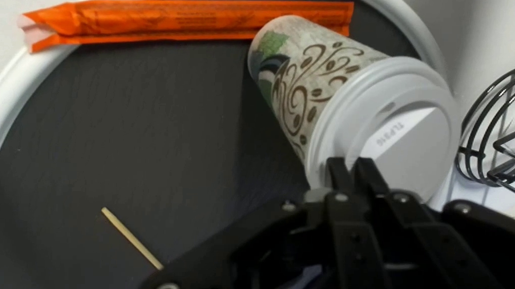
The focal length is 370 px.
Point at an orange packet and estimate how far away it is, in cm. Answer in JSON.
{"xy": [187, 19], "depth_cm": 23.3}
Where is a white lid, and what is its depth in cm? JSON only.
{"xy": [414, 142], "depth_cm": 17.5}
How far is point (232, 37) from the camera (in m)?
0.26
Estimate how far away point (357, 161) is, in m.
0.16
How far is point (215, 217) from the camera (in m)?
0.33
